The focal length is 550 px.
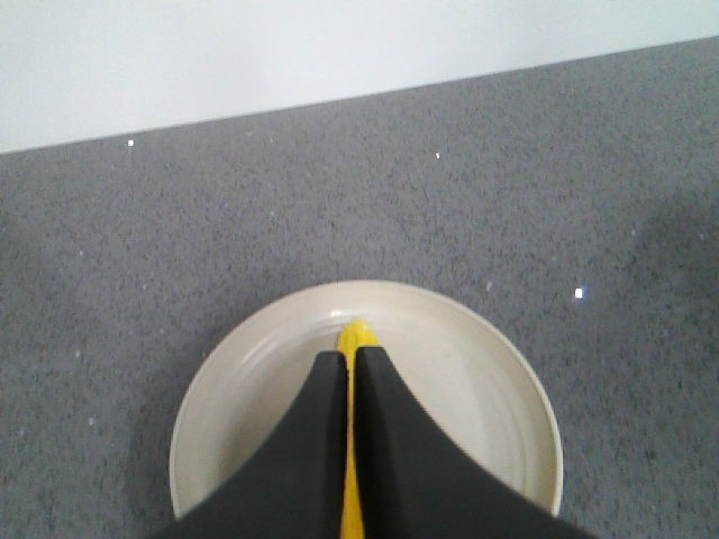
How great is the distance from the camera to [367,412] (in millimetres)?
94

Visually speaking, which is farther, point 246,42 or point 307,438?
point 246,42

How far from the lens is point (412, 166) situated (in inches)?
19.13

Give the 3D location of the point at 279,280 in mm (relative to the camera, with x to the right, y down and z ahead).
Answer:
(-47, 25, 402)

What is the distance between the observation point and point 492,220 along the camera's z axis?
0.43m

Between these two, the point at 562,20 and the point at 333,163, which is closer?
the point at 333,163

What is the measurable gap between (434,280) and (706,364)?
0.17 metres

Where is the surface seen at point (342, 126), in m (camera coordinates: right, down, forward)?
(-0.001, -0.116, 0.537)

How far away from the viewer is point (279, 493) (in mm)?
66

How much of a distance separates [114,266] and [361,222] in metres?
0.19

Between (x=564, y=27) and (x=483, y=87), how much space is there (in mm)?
101

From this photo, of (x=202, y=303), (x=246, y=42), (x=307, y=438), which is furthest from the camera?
(x=246, y=42)

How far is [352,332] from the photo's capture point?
34.1 cm

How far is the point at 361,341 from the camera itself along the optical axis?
1.093 feet

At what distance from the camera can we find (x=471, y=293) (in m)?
0.38

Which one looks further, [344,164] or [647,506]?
[344,164]

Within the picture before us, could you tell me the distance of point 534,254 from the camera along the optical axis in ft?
1.32

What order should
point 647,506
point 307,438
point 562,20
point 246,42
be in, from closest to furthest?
point 307,438
point 647,506
point 246,42
point 562,20

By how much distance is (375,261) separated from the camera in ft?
1.34

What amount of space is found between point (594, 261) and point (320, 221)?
20.5cm

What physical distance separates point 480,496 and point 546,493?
23.9cm

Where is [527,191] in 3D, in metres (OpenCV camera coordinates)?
(0.150, -0.045, 0.453)

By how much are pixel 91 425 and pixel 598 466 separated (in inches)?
11.26
